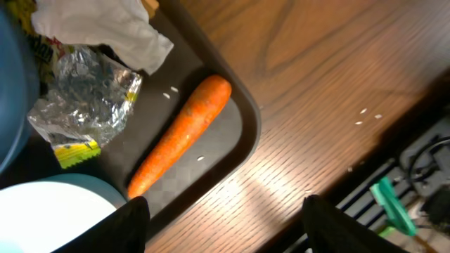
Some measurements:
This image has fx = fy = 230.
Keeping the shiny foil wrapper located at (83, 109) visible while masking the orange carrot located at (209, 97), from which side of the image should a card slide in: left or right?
right
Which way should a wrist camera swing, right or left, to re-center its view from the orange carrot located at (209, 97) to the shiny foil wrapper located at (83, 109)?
left
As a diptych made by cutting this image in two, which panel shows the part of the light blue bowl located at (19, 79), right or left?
left
